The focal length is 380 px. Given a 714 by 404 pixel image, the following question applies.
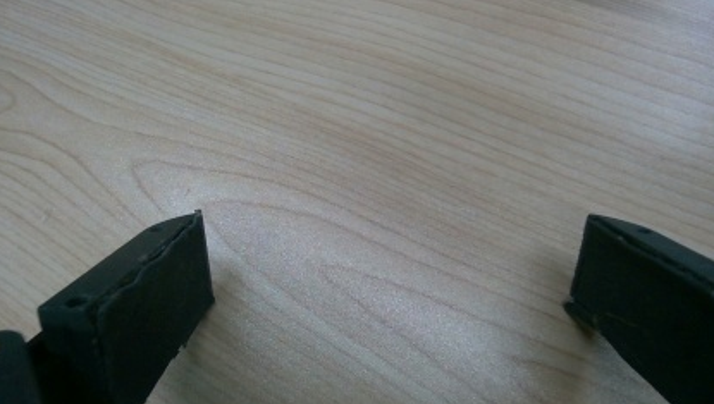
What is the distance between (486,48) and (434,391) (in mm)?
115

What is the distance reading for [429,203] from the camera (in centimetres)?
10.7

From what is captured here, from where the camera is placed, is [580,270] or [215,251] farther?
[215,251]

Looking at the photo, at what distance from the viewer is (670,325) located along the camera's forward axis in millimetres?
62

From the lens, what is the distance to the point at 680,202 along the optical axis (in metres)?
0.108

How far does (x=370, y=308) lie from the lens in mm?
94

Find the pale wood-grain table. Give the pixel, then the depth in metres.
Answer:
(381,126), 0.120 metres

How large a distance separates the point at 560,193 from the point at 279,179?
0.270 feet

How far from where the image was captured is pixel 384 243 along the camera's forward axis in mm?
102

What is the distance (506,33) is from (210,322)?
13.9 centimetres

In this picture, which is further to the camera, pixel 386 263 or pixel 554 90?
pixel 554 90

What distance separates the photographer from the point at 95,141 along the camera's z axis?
0.384 ft

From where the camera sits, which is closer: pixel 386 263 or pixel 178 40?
pixel 386 263

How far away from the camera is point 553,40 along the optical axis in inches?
5.41

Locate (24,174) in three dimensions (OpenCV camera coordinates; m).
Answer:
(-0.100, -0.008, 0.112)

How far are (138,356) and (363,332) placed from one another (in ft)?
0.160

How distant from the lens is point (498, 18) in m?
0.143

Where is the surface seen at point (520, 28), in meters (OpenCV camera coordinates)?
(0.062, -0.066, 0.140)
